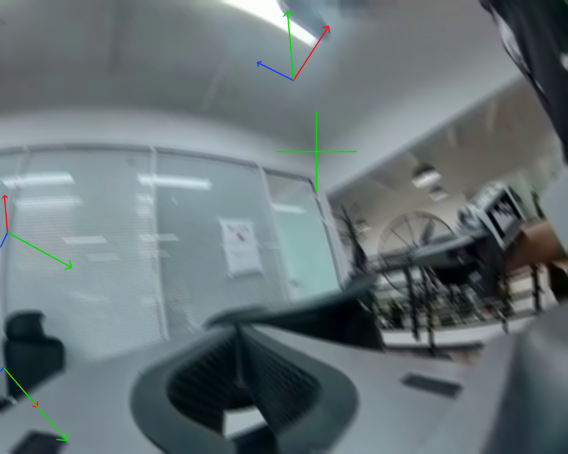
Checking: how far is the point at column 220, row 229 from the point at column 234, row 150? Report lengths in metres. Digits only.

0.87

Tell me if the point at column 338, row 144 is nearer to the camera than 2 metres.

No.

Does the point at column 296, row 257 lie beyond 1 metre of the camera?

Yes.

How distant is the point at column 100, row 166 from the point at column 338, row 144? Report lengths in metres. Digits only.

2.56

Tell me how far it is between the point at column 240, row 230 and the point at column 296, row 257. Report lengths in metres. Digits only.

0.69

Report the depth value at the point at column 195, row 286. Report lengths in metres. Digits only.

1.09

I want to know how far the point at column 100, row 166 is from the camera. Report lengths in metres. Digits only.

0.84

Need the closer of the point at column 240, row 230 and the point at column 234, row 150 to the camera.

point at column 240, row 230

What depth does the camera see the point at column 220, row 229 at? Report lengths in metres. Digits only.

1.35

